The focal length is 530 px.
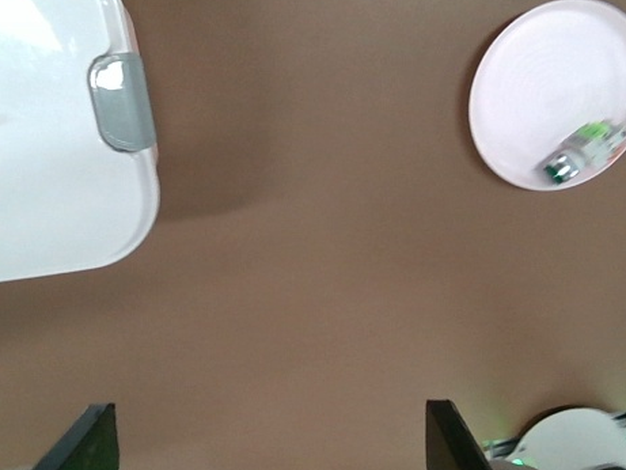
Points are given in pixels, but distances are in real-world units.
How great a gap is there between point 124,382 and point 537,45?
57.7cm

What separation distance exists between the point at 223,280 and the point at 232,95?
0.652 ft

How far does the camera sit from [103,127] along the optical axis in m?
0.358

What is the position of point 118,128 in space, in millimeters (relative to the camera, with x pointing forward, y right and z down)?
(359, -134, -74)

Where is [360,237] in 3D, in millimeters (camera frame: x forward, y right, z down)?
(571, 51, 2)

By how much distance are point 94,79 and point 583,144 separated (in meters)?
0.449

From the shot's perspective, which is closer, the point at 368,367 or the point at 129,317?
the point at 129,317

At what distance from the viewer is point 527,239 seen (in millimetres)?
586

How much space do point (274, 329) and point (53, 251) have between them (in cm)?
27.6

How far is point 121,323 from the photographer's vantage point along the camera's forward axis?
587 mm

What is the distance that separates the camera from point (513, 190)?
564mm

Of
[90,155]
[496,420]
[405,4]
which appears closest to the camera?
[90,155]

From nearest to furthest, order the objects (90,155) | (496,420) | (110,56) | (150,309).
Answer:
(110,56) → (90,155) → (150,309) → (496,420)

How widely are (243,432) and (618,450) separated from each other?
443 mm

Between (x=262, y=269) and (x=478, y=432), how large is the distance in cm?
35.5

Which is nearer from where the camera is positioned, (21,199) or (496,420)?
(21,199)

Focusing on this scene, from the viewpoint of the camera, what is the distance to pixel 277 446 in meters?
0.660

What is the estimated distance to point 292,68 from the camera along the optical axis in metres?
0.505

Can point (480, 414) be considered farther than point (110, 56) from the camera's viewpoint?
Yes

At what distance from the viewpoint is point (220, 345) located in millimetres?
605

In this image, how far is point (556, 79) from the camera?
0.524m

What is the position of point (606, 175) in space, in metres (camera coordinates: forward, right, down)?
(0.566, 0.316, -0.064)

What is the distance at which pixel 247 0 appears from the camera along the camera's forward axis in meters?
0.480
